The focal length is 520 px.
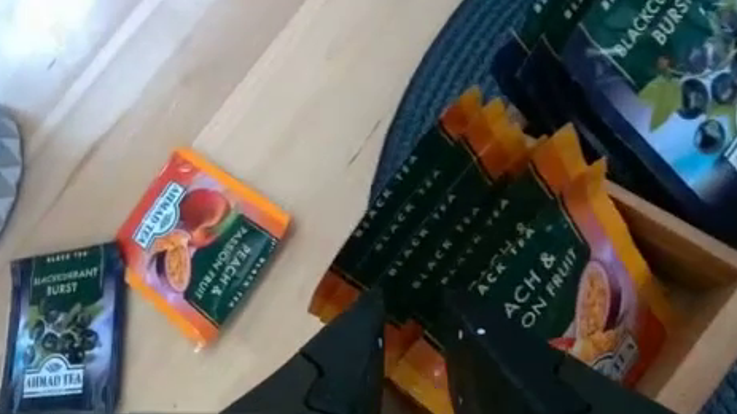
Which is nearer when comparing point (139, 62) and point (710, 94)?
point (710, 94)

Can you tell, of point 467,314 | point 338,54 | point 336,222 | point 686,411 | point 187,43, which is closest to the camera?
point 467,314

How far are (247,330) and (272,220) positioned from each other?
46 millimetres

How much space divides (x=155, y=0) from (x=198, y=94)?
0.244 feet

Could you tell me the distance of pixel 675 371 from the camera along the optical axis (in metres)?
0.123

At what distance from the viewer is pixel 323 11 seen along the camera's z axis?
24.8 centimetres

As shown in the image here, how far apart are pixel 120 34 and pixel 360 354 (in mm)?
277

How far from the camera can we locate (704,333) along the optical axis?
12.3 cm

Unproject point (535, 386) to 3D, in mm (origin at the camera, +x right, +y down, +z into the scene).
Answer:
(21, 23, 66)

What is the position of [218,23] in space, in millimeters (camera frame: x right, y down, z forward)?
(-77, -95, 265)

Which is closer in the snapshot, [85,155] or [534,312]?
[534,312]

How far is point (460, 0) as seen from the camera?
0.228 metres

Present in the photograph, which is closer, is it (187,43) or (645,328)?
(645,328)

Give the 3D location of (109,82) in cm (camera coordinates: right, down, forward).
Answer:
(-14.0, -6.7, 27.4)

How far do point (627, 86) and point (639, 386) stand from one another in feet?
0.251

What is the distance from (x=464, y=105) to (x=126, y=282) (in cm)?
18.1

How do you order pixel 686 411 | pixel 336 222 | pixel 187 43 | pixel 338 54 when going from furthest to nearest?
1. pixel 187 43
2. pixel 338 54
3. pixel 336 222
4. pixel 686 411

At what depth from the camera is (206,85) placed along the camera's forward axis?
0.832 ft

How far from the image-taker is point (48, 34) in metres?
0.300

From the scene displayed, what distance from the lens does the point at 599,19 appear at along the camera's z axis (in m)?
0.133

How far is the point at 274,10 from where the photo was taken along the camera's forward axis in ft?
0.842

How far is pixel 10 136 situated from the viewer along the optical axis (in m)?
0.267

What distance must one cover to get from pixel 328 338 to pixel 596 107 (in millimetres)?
96
